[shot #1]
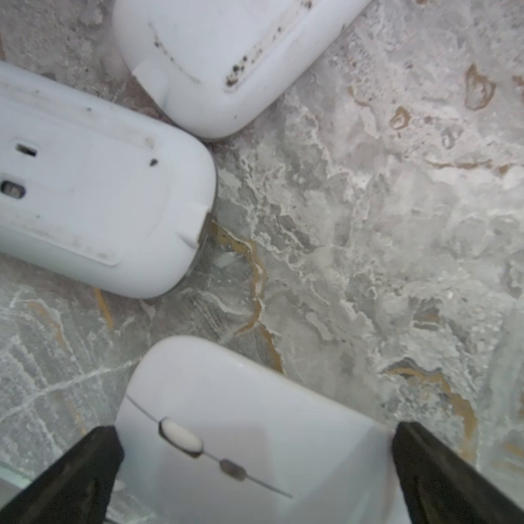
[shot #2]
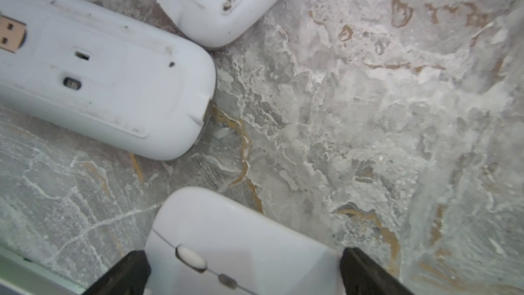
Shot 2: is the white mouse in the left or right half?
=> left
